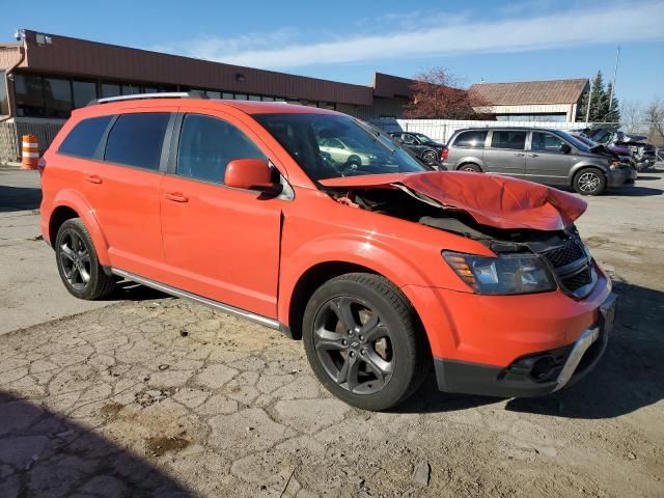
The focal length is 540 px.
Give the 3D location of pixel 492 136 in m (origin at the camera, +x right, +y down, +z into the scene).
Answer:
(4.44, -3.12, 14.85)

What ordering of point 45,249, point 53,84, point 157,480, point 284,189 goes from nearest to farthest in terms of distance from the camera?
point 157,480
point 284,189
point 45,249
point 53,84

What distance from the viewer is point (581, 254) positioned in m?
3.20

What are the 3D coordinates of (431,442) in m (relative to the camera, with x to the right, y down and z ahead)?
(0.52, 1.01, 2.80)

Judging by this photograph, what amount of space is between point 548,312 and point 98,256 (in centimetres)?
363

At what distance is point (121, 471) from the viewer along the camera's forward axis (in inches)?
99.0

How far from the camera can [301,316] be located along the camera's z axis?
11.0 ft

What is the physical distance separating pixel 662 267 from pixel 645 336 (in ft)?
9.10

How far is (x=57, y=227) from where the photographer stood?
514 centimetres

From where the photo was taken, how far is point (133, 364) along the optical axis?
142 inches

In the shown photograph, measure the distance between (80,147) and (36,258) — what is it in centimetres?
225

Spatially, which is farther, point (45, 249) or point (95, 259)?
point (45, 249)

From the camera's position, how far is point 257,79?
92.8ft

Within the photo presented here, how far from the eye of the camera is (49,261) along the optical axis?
6242mm

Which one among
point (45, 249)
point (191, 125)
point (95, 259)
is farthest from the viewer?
point (45, 249)

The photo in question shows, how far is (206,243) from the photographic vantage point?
11.9 feet

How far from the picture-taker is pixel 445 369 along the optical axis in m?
2.71

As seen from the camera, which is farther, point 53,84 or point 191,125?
point 53,84

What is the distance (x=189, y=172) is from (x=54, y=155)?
2.01 m

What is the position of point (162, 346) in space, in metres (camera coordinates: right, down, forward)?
(-1.24, 0.71, 3.91)

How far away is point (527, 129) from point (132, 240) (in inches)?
509

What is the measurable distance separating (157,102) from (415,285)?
8.92 ft
